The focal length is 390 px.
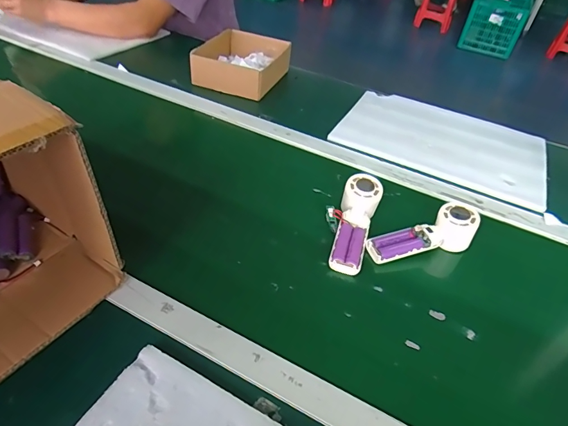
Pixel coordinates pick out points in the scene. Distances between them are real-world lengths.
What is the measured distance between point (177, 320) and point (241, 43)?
794mm

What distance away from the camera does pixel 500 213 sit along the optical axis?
2.177 ft

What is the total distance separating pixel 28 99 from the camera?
1.181 feet

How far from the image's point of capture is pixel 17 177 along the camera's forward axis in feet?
1.761

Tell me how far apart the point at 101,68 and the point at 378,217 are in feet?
2.407

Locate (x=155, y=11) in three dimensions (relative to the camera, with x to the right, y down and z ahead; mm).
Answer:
(-347, -548, 1069)

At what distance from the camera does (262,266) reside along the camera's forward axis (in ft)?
1.758

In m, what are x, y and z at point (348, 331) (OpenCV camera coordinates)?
(0.079, 0.144, 0.480)

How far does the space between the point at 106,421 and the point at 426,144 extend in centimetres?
71.6

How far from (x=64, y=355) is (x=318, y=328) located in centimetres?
28.0

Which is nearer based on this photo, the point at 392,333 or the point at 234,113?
the point at 392,333

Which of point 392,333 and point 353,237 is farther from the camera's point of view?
point 353,237

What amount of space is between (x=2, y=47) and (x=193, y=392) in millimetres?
1118

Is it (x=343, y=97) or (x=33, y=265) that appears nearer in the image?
(x=33, y=265)

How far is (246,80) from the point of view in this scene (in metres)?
0.886

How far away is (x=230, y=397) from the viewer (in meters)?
0.396

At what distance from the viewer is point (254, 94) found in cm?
86.0

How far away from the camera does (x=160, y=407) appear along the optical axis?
0.379 m

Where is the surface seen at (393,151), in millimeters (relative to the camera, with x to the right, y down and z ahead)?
(216, -122, 777)

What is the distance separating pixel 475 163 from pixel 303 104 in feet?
1.241

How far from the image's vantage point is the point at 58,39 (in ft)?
3.290

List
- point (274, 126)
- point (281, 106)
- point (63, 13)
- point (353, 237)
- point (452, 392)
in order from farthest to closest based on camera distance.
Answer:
point (63, 13) > point (281, 106) > point (274, 126) > point (353, 237) > point (452, 392)

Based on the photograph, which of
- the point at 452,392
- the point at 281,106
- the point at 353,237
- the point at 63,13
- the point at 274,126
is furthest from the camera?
the point at 63,13
